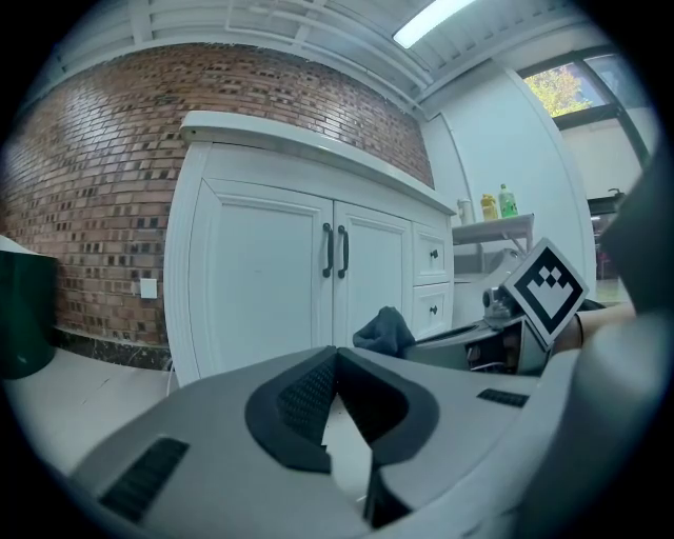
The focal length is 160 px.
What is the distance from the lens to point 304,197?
14.54 inches

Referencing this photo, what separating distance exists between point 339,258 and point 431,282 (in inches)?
17.91

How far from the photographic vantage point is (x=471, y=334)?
11.9 cm

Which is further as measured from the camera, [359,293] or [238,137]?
[359,293]

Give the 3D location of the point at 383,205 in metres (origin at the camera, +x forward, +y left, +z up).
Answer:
(0.491, -0.160, 0.203)

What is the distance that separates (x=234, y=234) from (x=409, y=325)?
617 mm

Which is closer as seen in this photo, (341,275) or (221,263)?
(221,263)

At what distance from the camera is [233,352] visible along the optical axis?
11.24 inches

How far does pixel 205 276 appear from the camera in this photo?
0.27 metres

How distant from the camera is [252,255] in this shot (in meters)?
0.32

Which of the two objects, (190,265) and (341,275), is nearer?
(190,265)

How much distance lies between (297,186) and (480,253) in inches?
66.46

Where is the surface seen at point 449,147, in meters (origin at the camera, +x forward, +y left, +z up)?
(1.422, -1.394, 1.466)

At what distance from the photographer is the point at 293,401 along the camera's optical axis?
6.0 cm

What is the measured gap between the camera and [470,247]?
1263 millimetres

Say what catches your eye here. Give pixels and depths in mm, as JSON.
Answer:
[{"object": "cloth", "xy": [383, 332], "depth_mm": 162}, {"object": "cabinet", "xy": [285, 273], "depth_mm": 351}]

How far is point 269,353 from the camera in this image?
1.056 ft

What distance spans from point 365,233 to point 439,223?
47.8 cm
